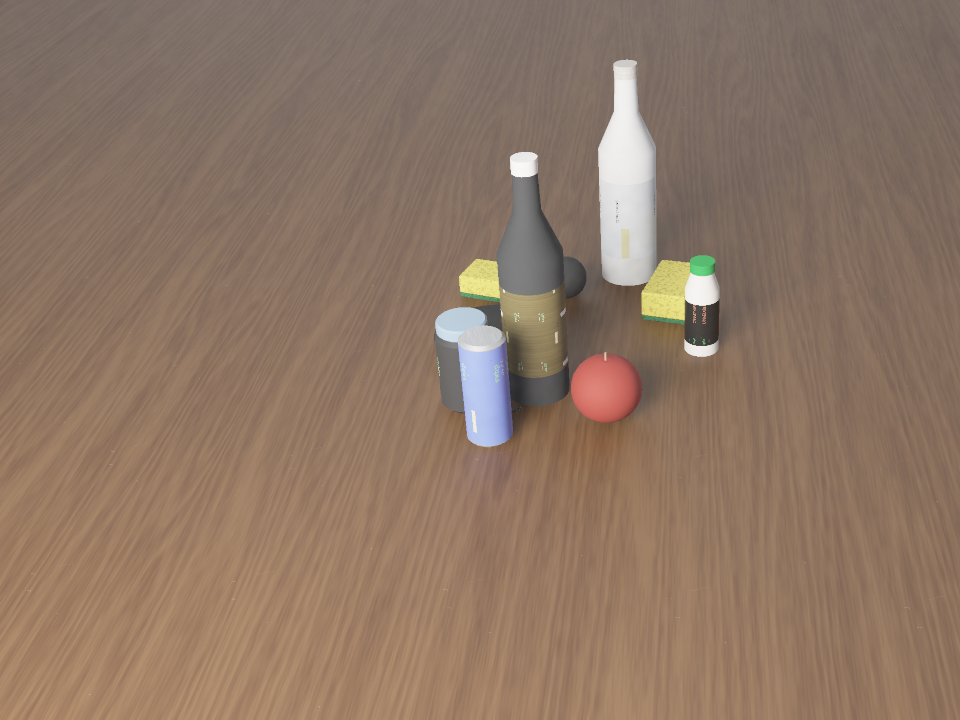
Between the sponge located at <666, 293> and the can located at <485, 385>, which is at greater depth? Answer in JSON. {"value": "sponge"}
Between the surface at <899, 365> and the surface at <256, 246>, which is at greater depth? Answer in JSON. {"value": "surface at <256, 246>"}
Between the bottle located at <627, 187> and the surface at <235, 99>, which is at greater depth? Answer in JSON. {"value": "surface at <235, 99>"}
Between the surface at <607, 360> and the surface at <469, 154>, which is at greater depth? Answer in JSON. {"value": "surface at <469, 154>"}
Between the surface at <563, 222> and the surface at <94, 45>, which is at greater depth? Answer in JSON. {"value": "surface at <94, 45>"}
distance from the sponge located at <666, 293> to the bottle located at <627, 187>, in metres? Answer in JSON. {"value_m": 0.15}
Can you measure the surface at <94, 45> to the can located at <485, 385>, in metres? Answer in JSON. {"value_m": 1.91}
